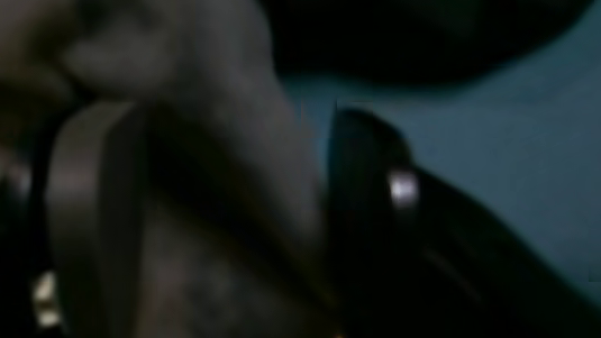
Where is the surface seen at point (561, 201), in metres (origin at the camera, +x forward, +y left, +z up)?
(0.115, -0.046, -0.006)

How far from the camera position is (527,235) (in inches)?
4.60

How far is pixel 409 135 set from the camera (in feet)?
0.384

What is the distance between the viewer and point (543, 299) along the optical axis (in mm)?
69

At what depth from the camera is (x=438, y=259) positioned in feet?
0.256

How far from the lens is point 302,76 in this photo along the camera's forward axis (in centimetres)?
12.3

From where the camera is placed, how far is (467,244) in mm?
78

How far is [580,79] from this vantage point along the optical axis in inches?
4.56

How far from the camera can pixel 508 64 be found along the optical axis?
11.4 centimetres

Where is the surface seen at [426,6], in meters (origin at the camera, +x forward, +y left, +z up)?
(0.111, -0.021, 0.028)

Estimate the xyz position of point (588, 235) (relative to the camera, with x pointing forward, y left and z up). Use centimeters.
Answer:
(11.3, -5.0, -1.2)

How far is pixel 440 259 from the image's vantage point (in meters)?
0.078
